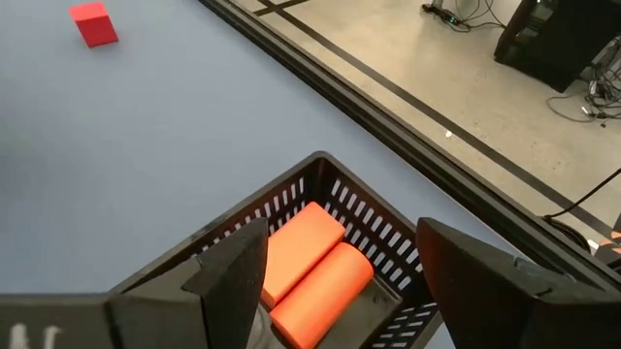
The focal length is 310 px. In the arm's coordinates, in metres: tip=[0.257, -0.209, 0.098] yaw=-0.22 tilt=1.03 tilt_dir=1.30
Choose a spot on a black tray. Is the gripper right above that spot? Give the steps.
Black tray: at (320, 262)
Going straight down, the gripper lands at: (319, 299)
Gap right in the image: about 0.001 m
Gap up in the image: about 0.023 m
Image right, in the arm's axes = (cos(yaw), sin(yaw)) = (cos(-0.22), sin(-0.22)) = (0.976, -0.218)
Image up, in the arm's axes = (-sin(yaw), cos(yaw)) = (0.218, 0.976)
Move = gap right * image right + gap up * image up = 0.001 * (0.976, -0.218) + 0.023 * (0.218, 0.976) = (0.006, 0.022) m
New position = tip + move = (0.257, -0.209) + (0.006, 0.022) = (0.263, -0.187) m
Distance to move = sqrt(0.006^2 + 0.022^2) = 0.023 m
Lined up (within 0.02 m)? 0.023 >= 0.02, so no
